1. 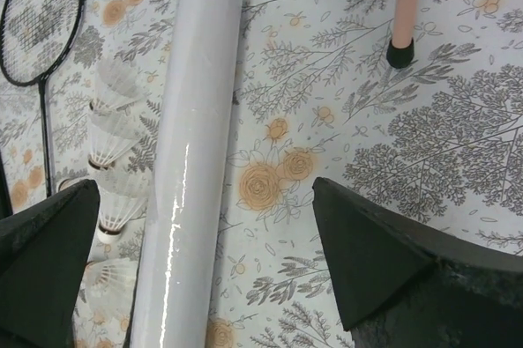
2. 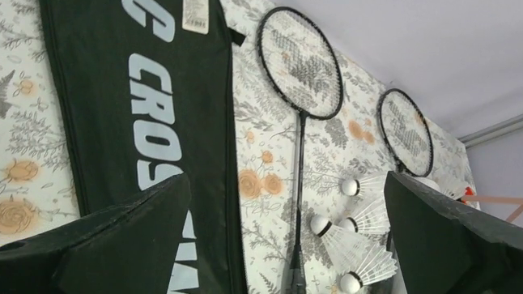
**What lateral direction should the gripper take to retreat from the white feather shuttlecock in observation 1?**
Right

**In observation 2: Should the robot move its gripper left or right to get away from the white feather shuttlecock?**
Left

